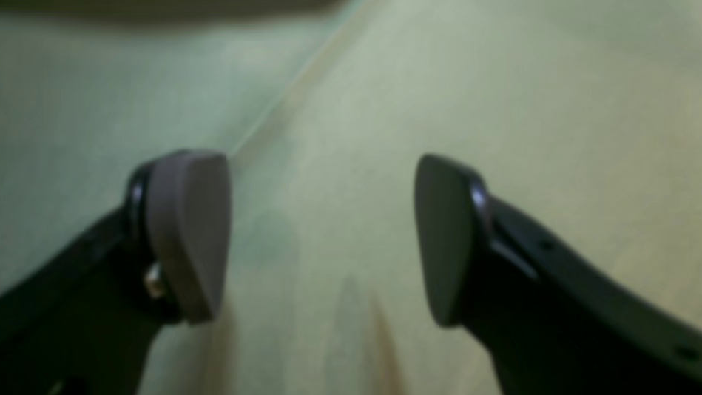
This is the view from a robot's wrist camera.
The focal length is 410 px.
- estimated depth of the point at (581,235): 7 inches
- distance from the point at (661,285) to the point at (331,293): 5 inches
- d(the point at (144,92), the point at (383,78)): 4 inches
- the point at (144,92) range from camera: 6 inches
